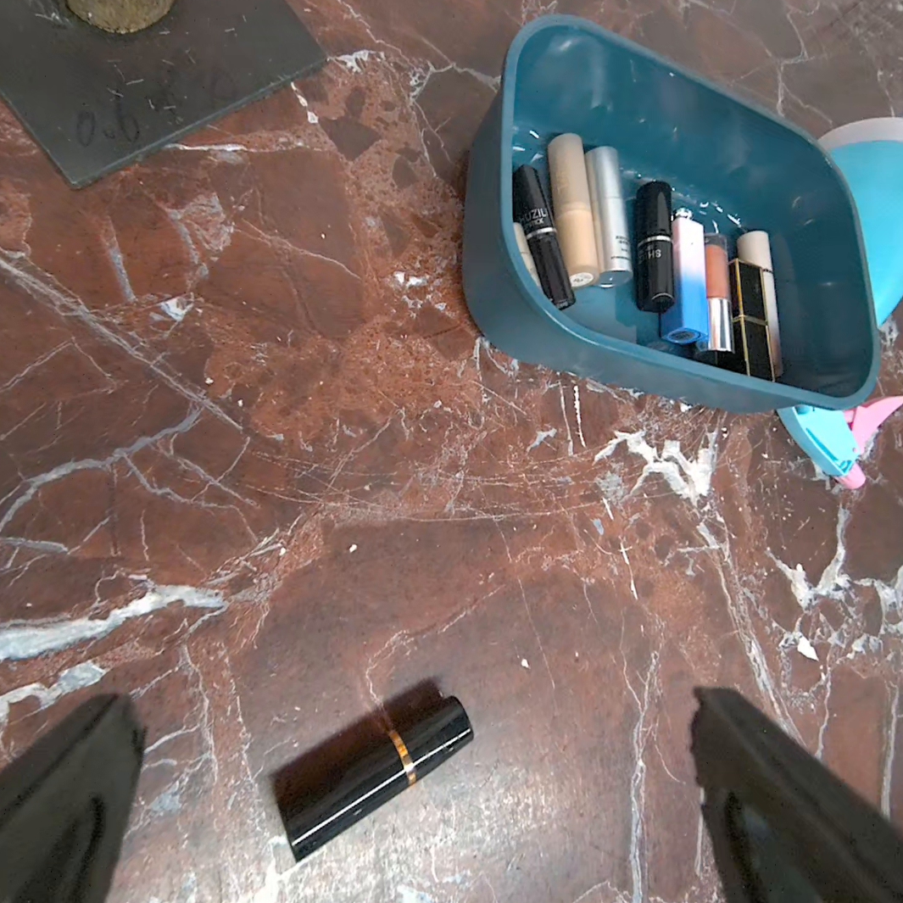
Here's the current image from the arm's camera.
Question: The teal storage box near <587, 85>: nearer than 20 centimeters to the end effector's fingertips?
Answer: No

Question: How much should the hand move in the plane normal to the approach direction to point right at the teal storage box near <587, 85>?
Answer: Right: 9.8 centimeters, then up: 9.0 centimeters

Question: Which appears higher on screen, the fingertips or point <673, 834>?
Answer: The fingertips

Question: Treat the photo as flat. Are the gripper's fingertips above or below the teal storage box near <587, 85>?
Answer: Below

